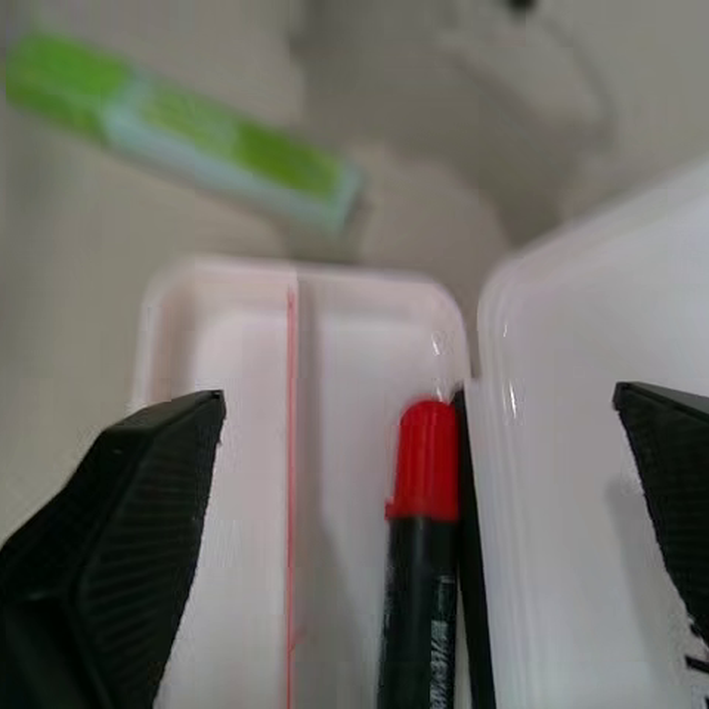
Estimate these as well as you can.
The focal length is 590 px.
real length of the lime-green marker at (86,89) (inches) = 4.6
